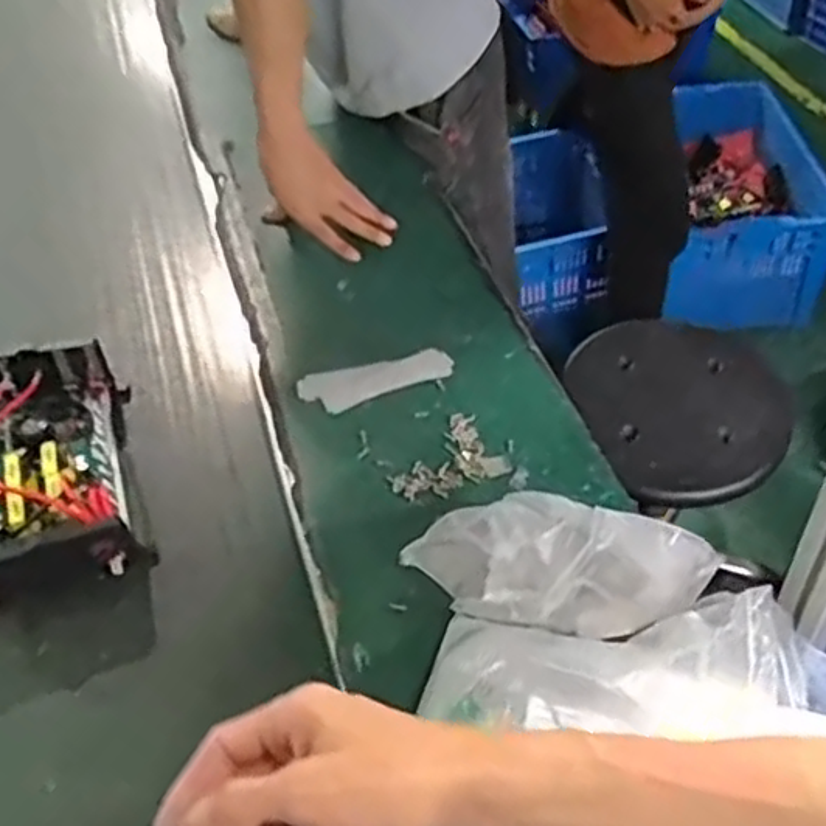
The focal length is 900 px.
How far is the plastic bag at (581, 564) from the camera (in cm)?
71.0
